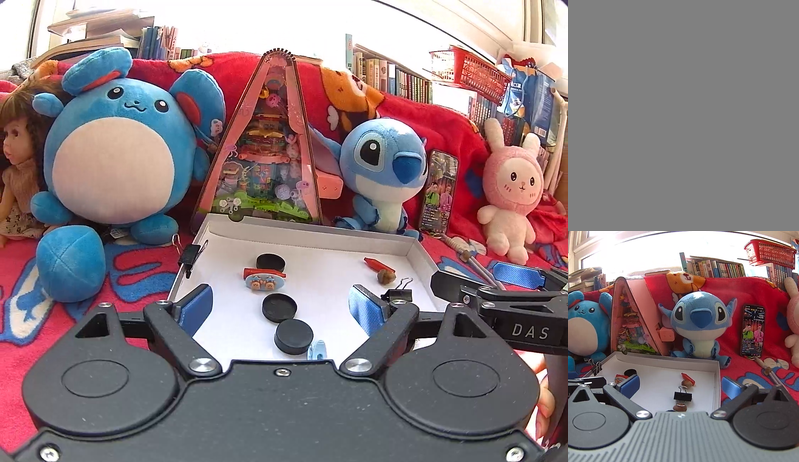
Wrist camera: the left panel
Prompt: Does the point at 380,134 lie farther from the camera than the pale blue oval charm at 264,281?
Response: yep

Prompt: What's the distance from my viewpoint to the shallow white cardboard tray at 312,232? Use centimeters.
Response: It's roughly 34.5 cm from the lens.

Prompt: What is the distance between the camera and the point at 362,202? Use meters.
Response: I'd say 0.370 m.

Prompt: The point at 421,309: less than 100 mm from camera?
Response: nope

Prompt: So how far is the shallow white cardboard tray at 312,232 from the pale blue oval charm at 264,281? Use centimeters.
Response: Around 11.0 cm.

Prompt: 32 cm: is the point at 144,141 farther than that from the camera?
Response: nope

